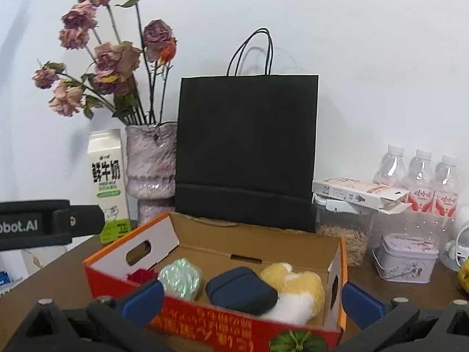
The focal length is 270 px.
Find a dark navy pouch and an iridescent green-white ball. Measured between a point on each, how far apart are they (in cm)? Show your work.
Dark navy pouch: at (240, 291), depth ≈ 29.6 cm
Iridescent green-white ball: at (180, 278), depth ≈ 34.1 cm
Gap in the image plane ≈ 8.2 cm
Depth gap = 34.1 - 29.6 = 4.5 cm
Distance = √(gap in the image plane² + depth gap²) = √(8.2² + 4.5²) = 9.4 cm
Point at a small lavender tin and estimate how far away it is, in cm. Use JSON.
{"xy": [408, 258], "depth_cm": 40.8}
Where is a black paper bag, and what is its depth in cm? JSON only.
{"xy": [248, 151], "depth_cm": 44.4}
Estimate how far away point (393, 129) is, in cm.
47.1
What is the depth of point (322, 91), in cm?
48.4
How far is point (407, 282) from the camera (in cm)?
42.0
